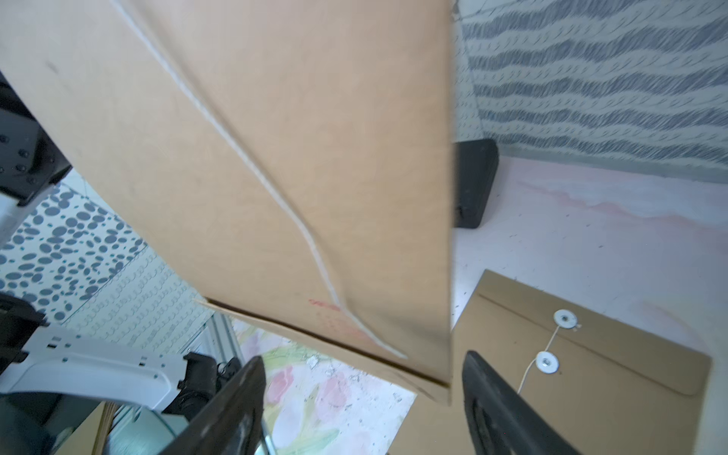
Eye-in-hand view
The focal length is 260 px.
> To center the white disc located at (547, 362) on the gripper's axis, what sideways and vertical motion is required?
You'd move 23.8 cm right and 20.8 cm down.
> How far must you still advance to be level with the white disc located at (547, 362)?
15.7 cm.
